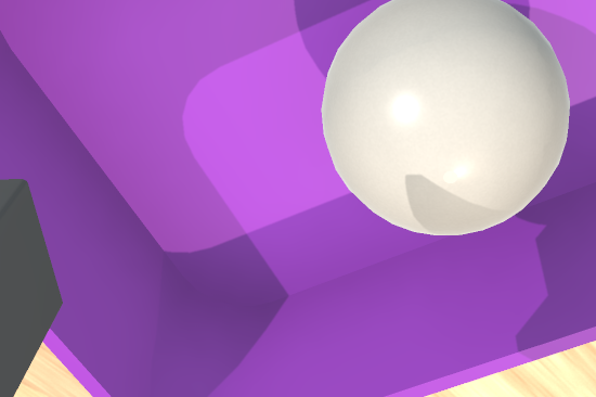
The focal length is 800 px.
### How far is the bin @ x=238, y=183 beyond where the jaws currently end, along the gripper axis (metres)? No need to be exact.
0.13

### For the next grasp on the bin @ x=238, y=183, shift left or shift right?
left

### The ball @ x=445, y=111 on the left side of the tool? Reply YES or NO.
NO

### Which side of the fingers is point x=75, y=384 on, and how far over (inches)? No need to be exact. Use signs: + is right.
-5

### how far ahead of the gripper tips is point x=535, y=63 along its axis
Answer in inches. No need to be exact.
3

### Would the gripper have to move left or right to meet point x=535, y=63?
right

